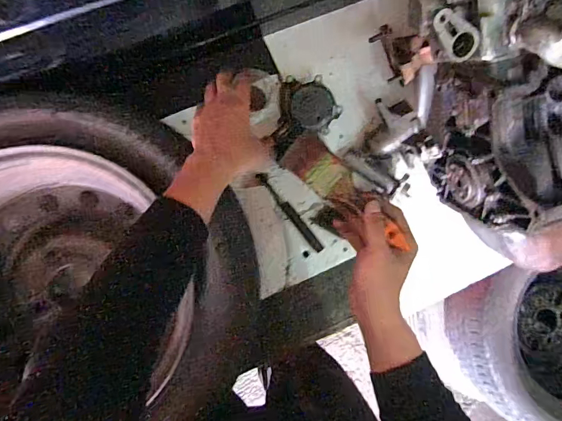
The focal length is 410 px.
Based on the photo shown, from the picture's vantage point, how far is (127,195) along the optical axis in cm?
58.3

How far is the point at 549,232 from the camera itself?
0.590 m

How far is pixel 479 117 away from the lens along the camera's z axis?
559 mm

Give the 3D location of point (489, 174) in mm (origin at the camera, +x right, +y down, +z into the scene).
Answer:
(289, -50, 569)

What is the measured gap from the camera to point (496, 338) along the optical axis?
935mm

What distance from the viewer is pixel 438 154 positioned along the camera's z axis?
0.678 metres

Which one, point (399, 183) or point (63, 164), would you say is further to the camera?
point (399, 183)

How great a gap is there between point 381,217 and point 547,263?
0.352 m

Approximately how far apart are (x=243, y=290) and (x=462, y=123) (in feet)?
1.317

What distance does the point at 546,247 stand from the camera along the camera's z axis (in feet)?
2.005

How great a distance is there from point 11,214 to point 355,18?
68.1cm

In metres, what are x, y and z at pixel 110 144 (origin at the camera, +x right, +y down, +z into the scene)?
(-0.218, -0.085, 0.534)

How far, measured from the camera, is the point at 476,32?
1.647ft

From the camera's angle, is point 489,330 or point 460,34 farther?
point 489,330

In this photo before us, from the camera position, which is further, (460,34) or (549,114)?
(549,114)

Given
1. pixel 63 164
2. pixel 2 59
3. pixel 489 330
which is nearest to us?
pixel 2 59

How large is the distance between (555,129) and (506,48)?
0.140 m

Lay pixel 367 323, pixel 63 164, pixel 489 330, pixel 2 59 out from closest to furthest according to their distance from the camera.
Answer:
pixel 367 323 → pixel 2 59 → pixel 63 164 → pixel 489 330

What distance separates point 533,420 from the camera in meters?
0.927

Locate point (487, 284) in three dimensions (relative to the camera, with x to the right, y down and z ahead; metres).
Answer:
(0.466, 0.166, 0.927)

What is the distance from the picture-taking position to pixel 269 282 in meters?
0.727

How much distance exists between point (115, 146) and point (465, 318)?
2.785 feet

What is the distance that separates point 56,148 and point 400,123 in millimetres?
524
